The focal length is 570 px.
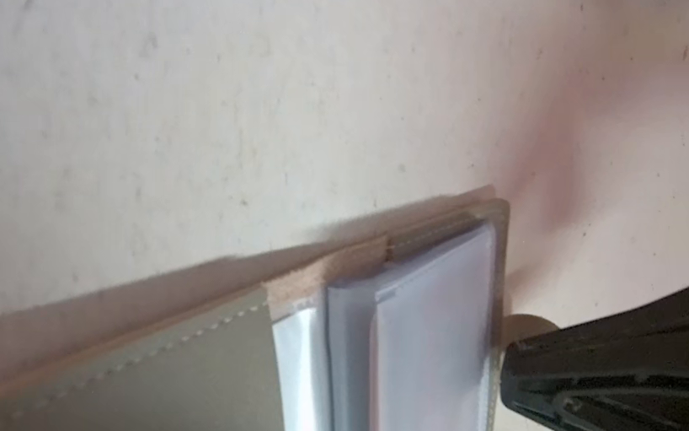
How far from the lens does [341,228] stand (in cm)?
12.4

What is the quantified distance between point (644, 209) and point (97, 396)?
0.308 m

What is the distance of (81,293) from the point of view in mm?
79

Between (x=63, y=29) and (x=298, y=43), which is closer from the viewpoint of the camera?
(x=63, y=29)

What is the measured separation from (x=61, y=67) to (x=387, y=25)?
0.071 meters

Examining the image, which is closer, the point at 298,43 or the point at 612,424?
the point at 298,43

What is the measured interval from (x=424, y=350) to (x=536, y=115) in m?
0.089

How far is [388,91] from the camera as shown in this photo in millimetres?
128

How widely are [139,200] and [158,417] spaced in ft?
0.106

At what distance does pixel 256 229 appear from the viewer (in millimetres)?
104

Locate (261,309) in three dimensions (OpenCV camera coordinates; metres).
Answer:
(-0.015, 0.016, 0.101)

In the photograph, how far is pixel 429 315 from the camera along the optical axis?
0.442 ft

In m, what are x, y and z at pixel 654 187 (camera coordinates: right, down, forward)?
(0.164, -0.012, 0.325)

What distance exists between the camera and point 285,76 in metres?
0.104

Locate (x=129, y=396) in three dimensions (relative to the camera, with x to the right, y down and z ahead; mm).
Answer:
(-33, 26, 81)

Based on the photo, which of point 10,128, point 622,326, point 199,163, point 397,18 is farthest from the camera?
point 622,326

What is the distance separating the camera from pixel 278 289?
0.106 meters

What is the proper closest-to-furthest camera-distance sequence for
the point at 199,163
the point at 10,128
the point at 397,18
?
the point at 10,128
the point at 199,163
the point at 397,18

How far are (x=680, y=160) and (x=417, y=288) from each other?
299 millimetres

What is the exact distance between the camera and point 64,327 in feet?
0.256

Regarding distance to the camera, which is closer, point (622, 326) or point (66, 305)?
point (66, 305)

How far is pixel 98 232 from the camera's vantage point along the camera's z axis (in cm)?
8.0

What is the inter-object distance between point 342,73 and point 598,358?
92mm
